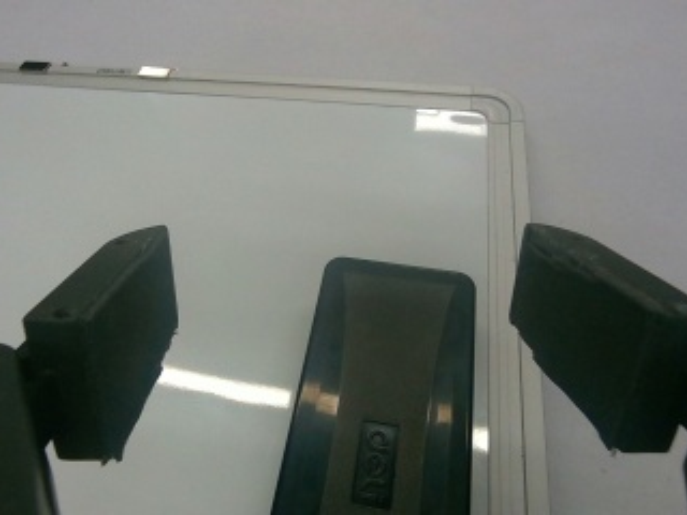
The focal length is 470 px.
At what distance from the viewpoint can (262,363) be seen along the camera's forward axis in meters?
0.18

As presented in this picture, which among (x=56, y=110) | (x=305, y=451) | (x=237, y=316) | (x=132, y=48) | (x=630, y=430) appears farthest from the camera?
(x=132, y=48)

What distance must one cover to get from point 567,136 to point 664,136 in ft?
0.15

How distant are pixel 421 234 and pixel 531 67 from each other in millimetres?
145

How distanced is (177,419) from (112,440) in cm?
10.1

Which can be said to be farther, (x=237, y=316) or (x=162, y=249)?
(x=237, y=316)

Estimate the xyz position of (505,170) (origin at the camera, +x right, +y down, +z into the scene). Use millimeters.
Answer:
(74, -40, 219)

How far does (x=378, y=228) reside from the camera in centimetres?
20.8

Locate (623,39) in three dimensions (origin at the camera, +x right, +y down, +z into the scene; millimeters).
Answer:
(168, -131, 291)

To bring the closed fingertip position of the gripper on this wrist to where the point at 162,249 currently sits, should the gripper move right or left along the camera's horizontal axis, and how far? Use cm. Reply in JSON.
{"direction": "left", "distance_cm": 3.6}

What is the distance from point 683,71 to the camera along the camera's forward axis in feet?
0.90

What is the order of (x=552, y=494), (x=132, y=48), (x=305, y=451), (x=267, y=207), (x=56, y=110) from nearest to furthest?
1. (x=305, y=451)
2. (x=552, y=494)
3. (x=267, y=207)
4. (x=56, y=110)
5. (x=132, y=48)

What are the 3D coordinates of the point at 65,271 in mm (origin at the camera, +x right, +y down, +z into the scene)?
(-124, 6, 199)

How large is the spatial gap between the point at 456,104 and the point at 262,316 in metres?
0.15

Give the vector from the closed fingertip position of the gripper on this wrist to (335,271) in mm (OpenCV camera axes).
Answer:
(-3, -2, 43)

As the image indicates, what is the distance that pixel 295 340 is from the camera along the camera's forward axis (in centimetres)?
18.1

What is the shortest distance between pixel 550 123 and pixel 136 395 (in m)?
0.24

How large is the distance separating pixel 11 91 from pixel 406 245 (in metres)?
0.25

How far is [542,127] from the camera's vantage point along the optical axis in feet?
0.82

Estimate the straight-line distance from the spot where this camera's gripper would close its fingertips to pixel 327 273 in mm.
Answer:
43

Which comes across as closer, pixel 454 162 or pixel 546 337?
pixel 546 337

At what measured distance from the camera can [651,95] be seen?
26.3cm

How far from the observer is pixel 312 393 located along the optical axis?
0.440 feet

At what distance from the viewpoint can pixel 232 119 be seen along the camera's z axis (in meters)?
0.25

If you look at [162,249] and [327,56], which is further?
[327,56]

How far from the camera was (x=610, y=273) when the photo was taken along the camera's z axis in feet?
0.26

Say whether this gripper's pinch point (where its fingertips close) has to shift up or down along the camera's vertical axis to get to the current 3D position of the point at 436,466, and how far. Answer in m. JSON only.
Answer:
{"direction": "down", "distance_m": 0.049}
